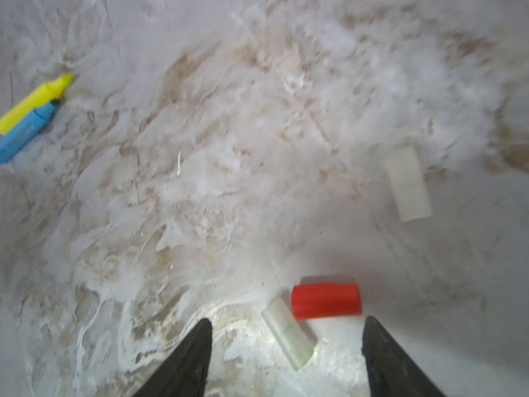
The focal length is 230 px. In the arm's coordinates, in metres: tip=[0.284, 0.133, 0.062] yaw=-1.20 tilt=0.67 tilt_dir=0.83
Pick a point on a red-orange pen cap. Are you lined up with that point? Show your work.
Red-orange pen cap: pixel (326, 300)
Spot straight below the gripper: (310, 305)
Offset right in the picture ≈ 0.010 m
Offset up in the picture ≈ 0.003 m
Picture right, in the arm's axes = (cos(yaw), sin(yaw)) = (cos(-1.20), sin(-1.20)) = (0.362, -0.932)
Picture up, in the arm's axes = (-sin(yaw), cos(yaw)) = (0.932, 0.362)
Move = offset right × picture right + offset up × picture up = 0.010 × (0.362, -0.932) + 0.003 × (0.932, 0.362) = (0.006, -0.008) m
Target = tip + move = (0.284, 0.133) + (0.006, -0.008) = (0.290, 0.125) m
Distance to move = √(0.006² + (-0.008)²) = 0.010 m
Lined up (within 0.02 m)? 0.010 < 0.02, so yes
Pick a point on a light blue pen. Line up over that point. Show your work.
Light blue pen: pixel (22, 135)
Spot straight below the gripper: (310, 305)
Offset right in the picture ≈ -0.314 m
Offset up in the picture ≈ 0.132 m
Picture right, in the arm's axes = (cos(yaw), sin(yaw)) = (cos(-1.20), sin(-1.20)) = (0.362, -0.932)
Picture up, in the arm's axes = (-sin(yaw), cos(yaw)) = (0.932, 0.362)
Move = offset right × picture right + offset up × picture up = -0.314 × (0.362, -0.932) + 0.132 × (0.932, 0.362) = (0.009, 0.340) m
Target = tip + move = (0.284, 0.133) + (0.009, 0.340) = (0.293, 0.473) m
Distance to move = √(0.009² + 0.340²) = 0.340 m
Already lined up (within 0.02 m)? 0.340 ≥ 0.02, so no
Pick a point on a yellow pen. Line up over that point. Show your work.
Yellow pen: pixel (34, 103)
Spot straight below the gripper: (310, 305)
Offset right in the picture ≈ -0.290 m
Offset up in the picture ≈ 0.160 m
Picture right, in the arm's axes = (cos(yaw), sin(yaw)) = (cos(-1.20), sin(-1.20)) = (0.362, -0.932)
Picture up, in the arm's axes = (-sin(yaw), cos(yaw)) = (0.932, 0.362)
Move = offset right × picture right + offset up × picture up = -0.290 × (0.362, -0.932) + 0.160 × (0.932, 0.362) = (0.044, 0.328) m
Target = tip + move = (0.284, 0.133) + (0.044, 0.328) = (0.328, 0.461) m
Distance to move = √(0.044² + 0.328²) = 0.331 m
Already lined up (within 0.02 m)? 0.331 ≥ 0.02, so no
